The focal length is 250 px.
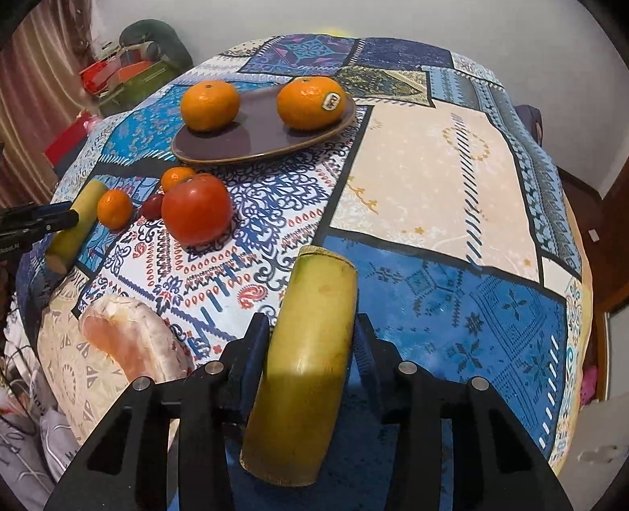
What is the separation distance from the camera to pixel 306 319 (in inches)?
3.86

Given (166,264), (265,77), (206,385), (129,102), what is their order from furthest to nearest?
(129,102) → (265,77) → (166,264) → (206,385)

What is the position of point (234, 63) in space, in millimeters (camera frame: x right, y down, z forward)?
(-168, -418, 401)

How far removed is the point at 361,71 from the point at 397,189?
334mm

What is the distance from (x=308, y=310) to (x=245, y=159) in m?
0.126

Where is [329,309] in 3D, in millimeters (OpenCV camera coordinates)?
(6, 22, 101)

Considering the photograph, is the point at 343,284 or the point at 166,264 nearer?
the point at 343,284

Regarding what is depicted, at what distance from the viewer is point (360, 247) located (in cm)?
15.3

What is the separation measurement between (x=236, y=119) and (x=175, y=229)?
0.181m

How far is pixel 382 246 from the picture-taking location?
0.152 metres

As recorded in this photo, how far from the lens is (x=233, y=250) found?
0.156m

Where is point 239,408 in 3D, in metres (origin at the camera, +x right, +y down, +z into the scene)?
(-0.021, 0.043, 0.059)

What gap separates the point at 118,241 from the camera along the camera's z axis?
0.170 m

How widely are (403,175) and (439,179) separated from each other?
0.102ft

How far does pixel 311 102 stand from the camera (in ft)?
0.595

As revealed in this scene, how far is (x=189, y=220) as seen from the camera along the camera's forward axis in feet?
0.449

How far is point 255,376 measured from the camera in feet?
0.258

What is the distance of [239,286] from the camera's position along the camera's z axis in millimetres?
142

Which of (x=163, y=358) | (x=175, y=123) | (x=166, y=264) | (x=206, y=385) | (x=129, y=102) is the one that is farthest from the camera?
(x=129, y=102)

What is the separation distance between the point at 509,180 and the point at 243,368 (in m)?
0.258

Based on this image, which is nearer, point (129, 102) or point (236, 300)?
point (236, 300)

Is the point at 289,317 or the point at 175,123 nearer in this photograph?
the point at 289,317

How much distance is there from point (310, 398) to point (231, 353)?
1.34 inches
